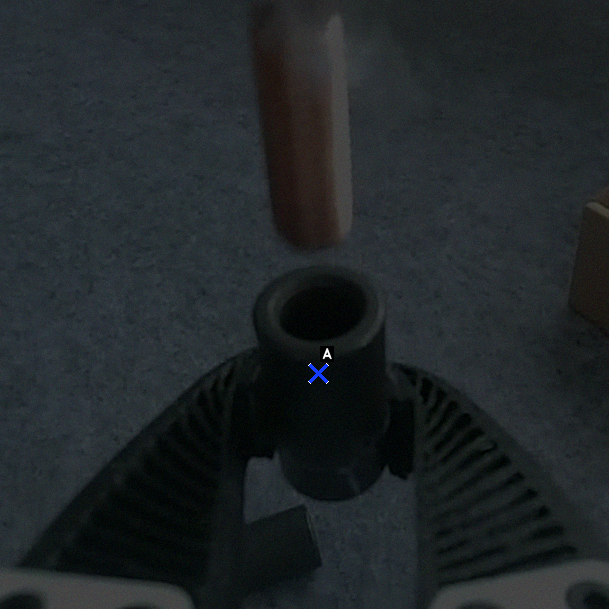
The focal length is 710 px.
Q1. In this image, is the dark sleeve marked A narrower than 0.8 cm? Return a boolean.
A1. False

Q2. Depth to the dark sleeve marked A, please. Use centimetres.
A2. 9.7 cm

